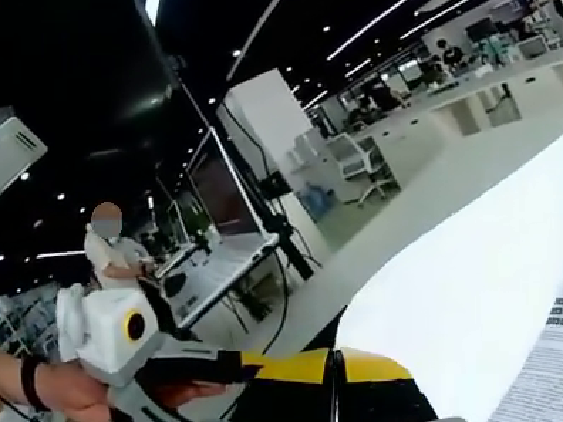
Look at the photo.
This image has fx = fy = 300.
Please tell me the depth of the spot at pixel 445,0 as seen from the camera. Close to 399 centimeters.
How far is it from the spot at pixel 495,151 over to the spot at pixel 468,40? Around 519 centimeters, point to point.
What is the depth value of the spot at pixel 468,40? The spot at pixel 468,40 sits about 396 centimeters away.
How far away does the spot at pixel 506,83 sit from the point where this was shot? Around 158 centimeters.
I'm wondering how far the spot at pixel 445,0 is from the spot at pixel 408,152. 413 centimeters
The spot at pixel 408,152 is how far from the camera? Its depth is about 259 centimeters.
